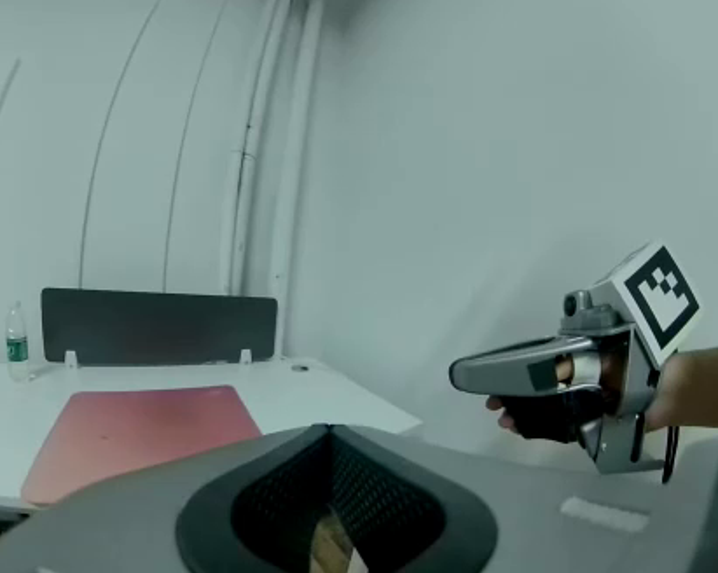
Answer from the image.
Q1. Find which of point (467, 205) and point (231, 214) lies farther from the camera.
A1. point (231, 214)

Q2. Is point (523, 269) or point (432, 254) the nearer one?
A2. point (523, 269)

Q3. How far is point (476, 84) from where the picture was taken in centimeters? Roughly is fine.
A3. 70 centimetres

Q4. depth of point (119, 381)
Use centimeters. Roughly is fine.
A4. 54 centimetres

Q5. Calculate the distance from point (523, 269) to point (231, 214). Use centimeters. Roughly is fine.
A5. 92 centimetres

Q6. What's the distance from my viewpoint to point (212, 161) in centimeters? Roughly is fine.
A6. 87 centimetres

